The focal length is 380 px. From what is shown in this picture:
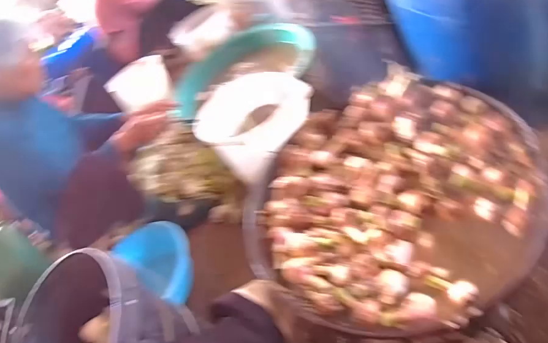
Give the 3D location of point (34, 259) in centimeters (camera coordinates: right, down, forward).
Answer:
(-96.7, 33.9, 128.3)

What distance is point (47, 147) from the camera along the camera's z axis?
109.0cm

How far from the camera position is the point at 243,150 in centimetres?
89.2

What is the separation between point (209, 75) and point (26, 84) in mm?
791

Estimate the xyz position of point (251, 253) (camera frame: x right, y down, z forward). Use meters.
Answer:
(-0.045, 0.164, 0.754)

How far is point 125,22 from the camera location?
6.040 ft

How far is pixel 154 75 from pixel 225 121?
75.0cm

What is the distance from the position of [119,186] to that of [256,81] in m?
0.51

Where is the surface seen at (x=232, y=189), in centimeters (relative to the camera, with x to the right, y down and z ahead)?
(-12.6, 5.6, 115.8)

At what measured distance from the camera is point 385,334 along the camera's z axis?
1.919ft

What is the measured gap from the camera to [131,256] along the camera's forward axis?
1127 mm

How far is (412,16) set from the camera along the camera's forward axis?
0.88 metres

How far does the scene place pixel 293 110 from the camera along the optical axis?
3.077 ft

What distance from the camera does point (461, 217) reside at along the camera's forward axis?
0.62 m

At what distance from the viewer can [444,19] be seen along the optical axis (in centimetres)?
81.2

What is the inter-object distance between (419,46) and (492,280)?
0.67m
